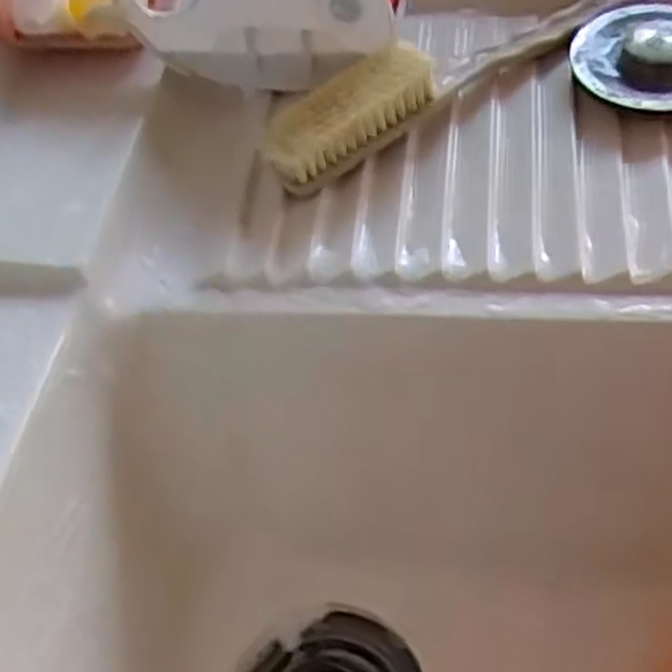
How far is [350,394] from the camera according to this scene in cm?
45.1

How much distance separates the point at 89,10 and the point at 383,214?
187 millimetres

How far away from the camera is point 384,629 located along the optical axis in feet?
1.658

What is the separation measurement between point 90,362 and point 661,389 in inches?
10.26

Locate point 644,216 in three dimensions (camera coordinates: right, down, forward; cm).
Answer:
(13.9, -5.4, 39.1)

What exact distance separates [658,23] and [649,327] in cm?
16.4

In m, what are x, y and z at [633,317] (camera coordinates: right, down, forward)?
(0.127, -0.008, 0.372)

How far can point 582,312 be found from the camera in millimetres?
374

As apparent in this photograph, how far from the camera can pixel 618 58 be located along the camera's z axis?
0.433 metres

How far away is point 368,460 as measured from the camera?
47.6 cm

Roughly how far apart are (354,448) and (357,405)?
31 mm

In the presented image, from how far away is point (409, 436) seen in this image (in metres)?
0.463

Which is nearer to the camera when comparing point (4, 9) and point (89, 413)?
point (89, 413)

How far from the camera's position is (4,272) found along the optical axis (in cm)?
40.0

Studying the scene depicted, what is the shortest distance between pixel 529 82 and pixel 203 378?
0.229m

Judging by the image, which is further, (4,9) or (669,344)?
(4,9)

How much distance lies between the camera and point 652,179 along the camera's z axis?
40.1 centimetres

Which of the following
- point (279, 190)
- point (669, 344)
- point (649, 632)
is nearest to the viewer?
point (669, 344)

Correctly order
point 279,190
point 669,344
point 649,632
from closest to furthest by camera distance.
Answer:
1. point 669,344
2. point 279,190
3. point 649,632

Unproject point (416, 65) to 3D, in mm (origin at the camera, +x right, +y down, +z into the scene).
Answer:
(38, -129, 413)

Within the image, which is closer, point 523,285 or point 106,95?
point 523,285

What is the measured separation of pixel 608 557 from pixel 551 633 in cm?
5.9

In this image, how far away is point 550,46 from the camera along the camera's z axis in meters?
0.453
